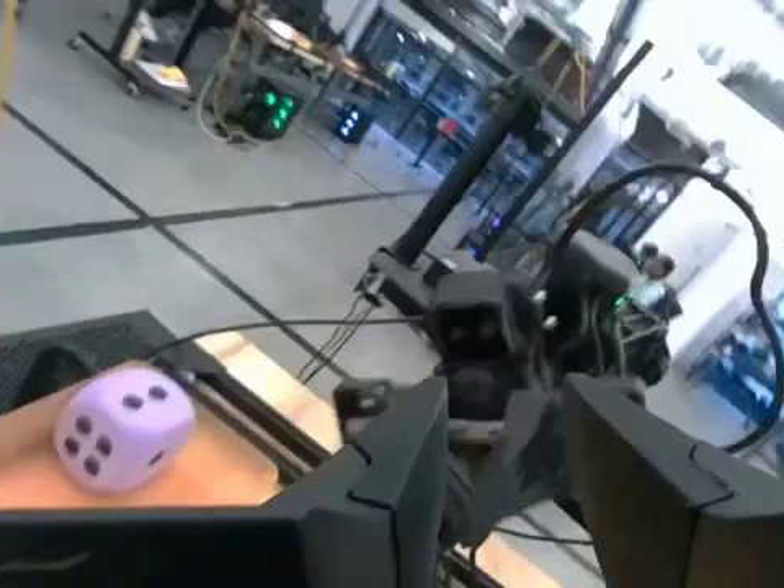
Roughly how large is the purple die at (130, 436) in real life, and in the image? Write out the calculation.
Physical size ≈ 9.9 cm
Endpoints: (82, 387), (162, 468)
Size in pixels = √((162 − 82)² + (468 − 387)²) = 114 px
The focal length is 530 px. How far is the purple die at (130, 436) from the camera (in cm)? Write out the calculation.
Distance from the camera = focal length × physical size ÷ size in pixels = 530 × 9.9 ÷ 114 = 46.0 cm
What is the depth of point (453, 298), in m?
0.300
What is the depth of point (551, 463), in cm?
27.0
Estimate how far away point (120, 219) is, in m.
2.334
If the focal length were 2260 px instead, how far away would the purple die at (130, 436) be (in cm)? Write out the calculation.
Distance from the camera = focal length × physical size ÷ size in pixels = 2260 × 9.9 ÷ 114 = 196.3 cm
